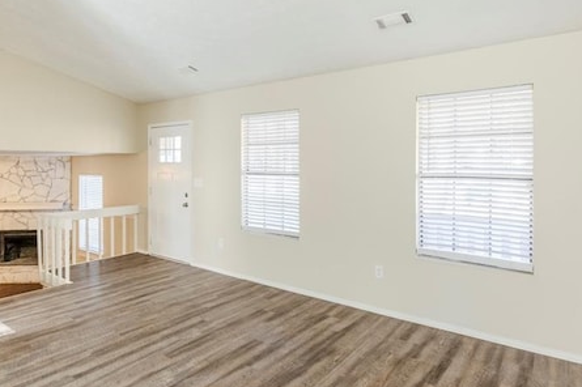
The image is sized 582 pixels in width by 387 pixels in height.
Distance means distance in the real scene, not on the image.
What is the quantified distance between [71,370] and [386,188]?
3.07 m

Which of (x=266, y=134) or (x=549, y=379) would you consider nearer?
(x=549, y=379)

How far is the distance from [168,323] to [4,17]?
3.38 metres

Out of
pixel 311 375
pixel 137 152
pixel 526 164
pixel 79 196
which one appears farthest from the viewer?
pixel 79 196

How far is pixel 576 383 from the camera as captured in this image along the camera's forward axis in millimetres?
2990

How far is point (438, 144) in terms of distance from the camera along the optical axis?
376 centimetres

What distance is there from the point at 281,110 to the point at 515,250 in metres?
2.70

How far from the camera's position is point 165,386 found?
8.54 ft

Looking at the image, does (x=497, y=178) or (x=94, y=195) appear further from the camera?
(x=94, y=195)

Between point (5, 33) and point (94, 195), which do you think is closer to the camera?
point (5, 33)

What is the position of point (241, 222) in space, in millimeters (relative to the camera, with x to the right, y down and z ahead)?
(-669, 375, 5097)

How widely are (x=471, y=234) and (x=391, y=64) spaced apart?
1.73 meters

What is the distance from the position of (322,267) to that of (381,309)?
28.8 inches

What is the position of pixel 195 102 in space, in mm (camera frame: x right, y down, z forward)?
(-1373, -1297, 5383)

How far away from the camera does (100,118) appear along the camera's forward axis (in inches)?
216

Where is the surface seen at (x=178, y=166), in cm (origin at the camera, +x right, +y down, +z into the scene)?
(-169, -40, 566)

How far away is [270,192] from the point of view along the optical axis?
488 centimetres

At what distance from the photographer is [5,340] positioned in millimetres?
3062

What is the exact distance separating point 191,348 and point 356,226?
2005mm

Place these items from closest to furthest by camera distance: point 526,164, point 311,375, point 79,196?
point 311,375, point 526,164, point 79,196

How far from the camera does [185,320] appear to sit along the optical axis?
3676 mm

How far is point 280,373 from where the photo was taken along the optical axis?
9.42 feet

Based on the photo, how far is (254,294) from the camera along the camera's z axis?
4501 millimetres
